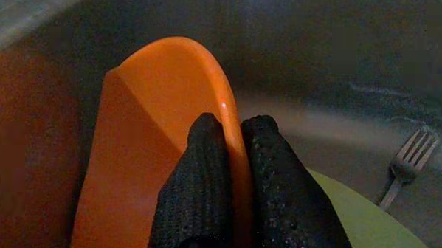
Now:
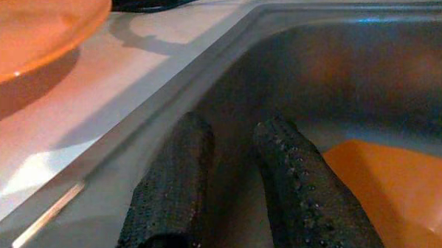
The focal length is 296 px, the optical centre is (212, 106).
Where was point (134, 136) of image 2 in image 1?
out of view
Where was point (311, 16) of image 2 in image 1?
out of view
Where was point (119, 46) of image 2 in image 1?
out of view
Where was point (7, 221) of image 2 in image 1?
out of view
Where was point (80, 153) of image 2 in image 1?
out of view
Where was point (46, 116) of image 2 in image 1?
out of view
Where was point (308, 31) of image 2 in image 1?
out of view
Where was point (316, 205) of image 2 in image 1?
on the gripper
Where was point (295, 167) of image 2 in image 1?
on the gripper
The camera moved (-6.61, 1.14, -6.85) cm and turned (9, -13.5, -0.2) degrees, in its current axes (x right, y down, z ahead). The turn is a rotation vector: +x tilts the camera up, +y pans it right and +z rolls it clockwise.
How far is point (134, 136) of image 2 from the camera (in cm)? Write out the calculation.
In image 1: out of view, so can't triangulate
Depth by eye: about 18.2 cm
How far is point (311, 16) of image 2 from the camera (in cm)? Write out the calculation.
In image 1: out of view, so can't triangulate
Depth by eye: about 33.9 cm
